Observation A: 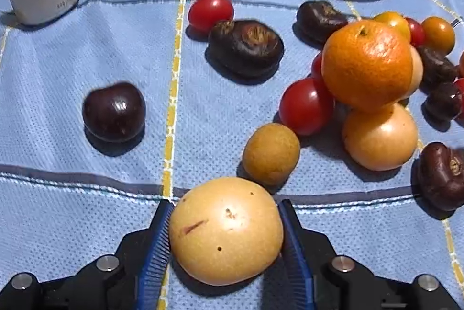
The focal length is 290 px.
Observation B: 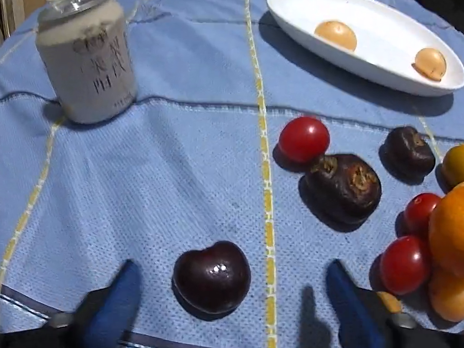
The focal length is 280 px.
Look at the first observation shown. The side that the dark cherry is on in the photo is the left.
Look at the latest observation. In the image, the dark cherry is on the right.
